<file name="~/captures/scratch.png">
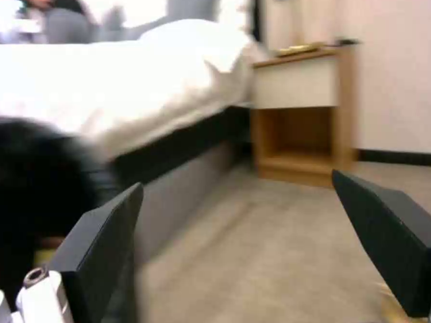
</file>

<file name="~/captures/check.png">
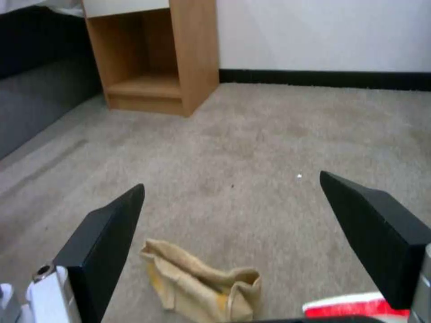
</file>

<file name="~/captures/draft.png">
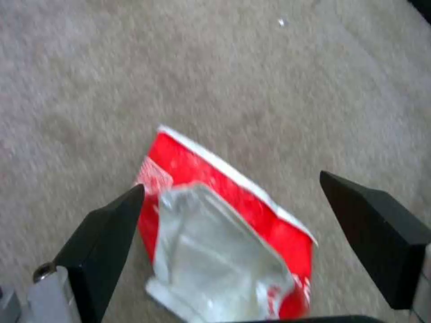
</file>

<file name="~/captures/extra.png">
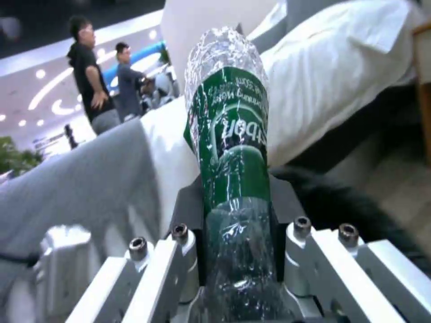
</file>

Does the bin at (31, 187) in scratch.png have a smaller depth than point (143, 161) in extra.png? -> Yes
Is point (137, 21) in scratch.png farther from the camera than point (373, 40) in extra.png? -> Yes
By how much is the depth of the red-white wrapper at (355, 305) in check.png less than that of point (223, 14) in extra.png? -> 71.4 inches
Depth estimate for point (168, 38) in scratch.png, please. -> Roughly 34.0 inches
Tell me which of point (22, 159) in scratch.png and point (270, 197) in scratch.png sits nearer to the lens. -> Point (22, 159) in scratch.png
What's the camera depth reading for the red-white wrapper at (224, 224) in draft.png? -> Roughly 5.7 inches
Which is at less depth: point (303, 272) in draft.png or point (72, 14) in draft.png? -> Point (303, 272) in draft.png
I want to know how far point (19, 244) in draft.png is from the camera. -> Roughly 5.5 inches
